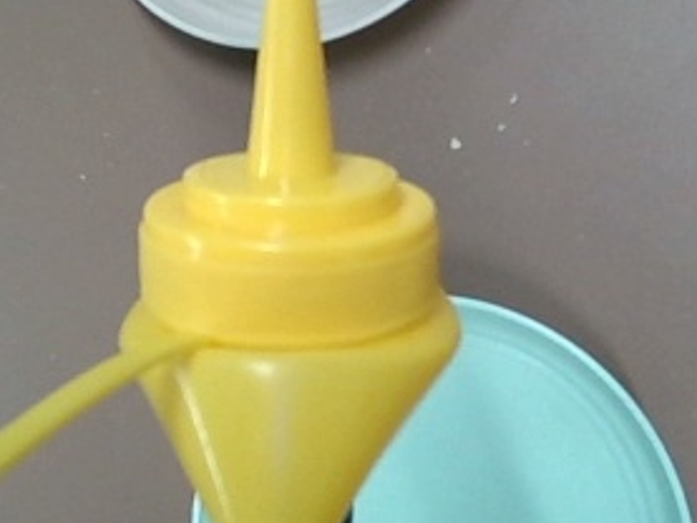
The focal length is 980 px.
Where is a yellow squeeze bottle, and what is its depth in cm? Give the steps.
Location: (293, 252)
Opposite edges: (133, 312), (405, 416)
Size in pixels = √((405 − 133)² + (416 − 312)²) = 291 px
Physical size ≈ 3.4 cm
Depth = focal length × physical size ÷ size in pixels = 980 × 3.4 ÷ 291 = 11.5 cm
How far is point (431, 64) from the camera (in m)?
0.41
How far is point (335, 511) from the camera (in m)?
0.11
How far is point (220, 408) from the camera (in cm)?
10.6
